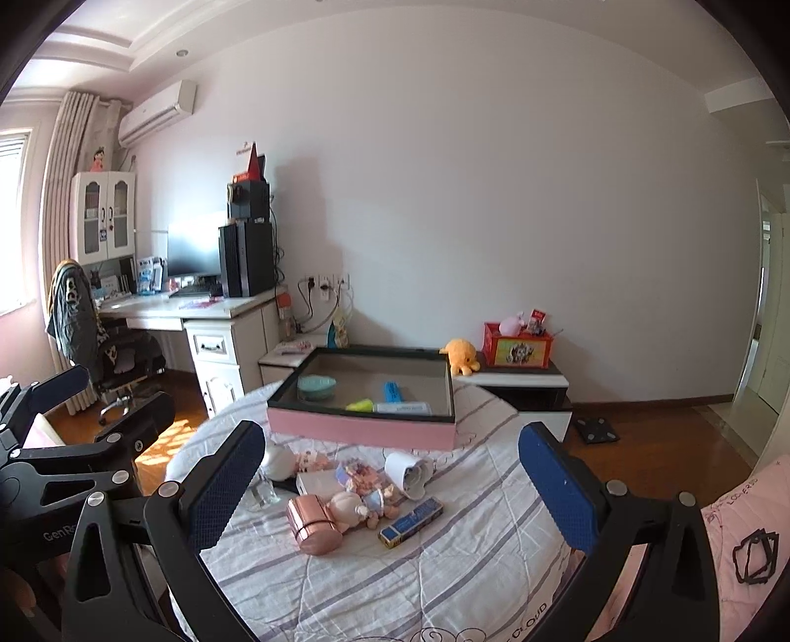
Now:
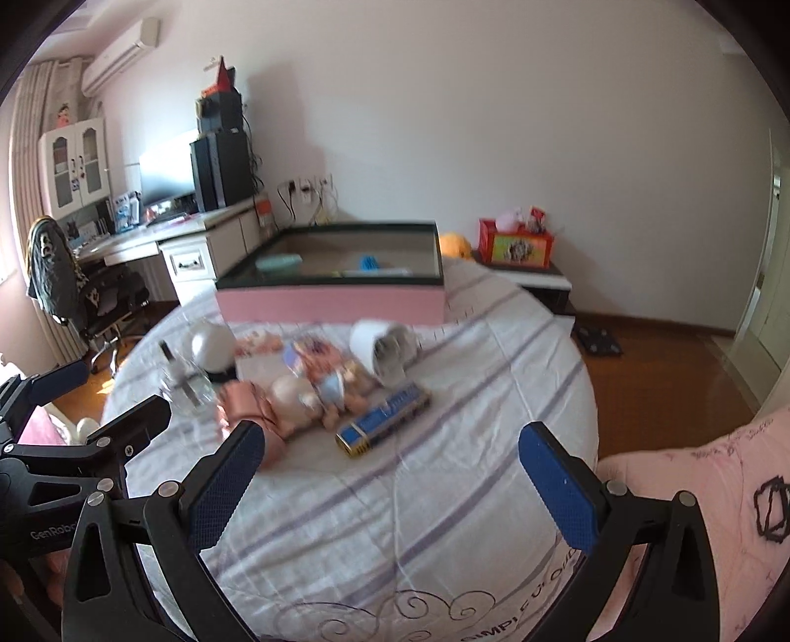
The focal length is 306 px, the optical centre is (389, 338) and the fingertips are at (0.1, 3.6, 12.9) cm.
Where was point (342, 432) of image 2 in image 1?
[383, 531]
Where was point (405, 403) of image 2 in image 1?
[426, 512]
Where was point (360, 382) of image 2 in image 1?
[394, 497]
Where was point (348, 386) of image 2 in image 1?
[386, 500]
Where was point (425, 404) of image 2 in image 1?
[440, 513]
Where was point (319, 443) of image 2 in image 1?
[366, 537]
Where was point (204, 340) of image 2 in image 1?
[271, 457]
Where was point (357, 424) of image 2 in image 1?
[393, 526]
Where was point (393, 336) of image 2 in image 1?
[418, 465]
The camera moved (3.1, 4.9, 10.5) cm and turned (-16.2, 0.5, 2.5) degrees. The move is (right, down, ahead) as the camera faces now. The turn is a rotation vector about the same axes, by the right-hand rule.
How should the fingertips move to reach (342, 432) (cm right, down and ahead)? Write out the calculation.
In image 1: (383, 531)
Lens distortion: significant, but it mostly cancels in the depth
Without the rotation = (383, 531) rotated by (16.2, -0.5, -2.5) degrees = (387, 426)
Shift in x = 387 − 342 = 45 px
Pixels from centre = 387 − 389 = -2 px
Depth = (focal length × move right − pixels from centre × move ahead) ÷ shift = (306 × 3.1 − (-2) × 10.5) ÷ 45 = (948.6 − (-21)) ÷ 45 = 969.6 ÷ 45 = 21.5 cm
Right of the camera ≈ -3.4 cm
Down from the camera ≈ 7.0 cm
From the fingertips = (right, down, depth) − fingertips = (-3.4, 7.0, 21.5) − (0.1, 3.6, 12.9) = (-3.5, 3.4, 8.6) cm
Would the fingertips close on that exact spot? no
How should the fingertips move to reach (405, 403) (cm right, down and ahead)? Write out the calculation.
In image 1: (426, 512)
Lens distortion: too large to triangulate
Estimated depth ≈ 22.6 cm
Right of the camera = (x − centre x) × depth ÷ focal length = (405 − 389) × 22.6 ÷ 306 = 1.2 cm
Down from the camera = (y − centre y) × depth ÷ focal length = (403 − 338) × 22.6 ÷ 306 = 4.8 cm
From the fingertips = (right, down, depth) − fingertips = (1.2, 4.8, 22.6) − (0.1, 3.6, 12.9) = (1.1, 1.2, 9.7) cm
Would the fingertips close on that exact spot? no
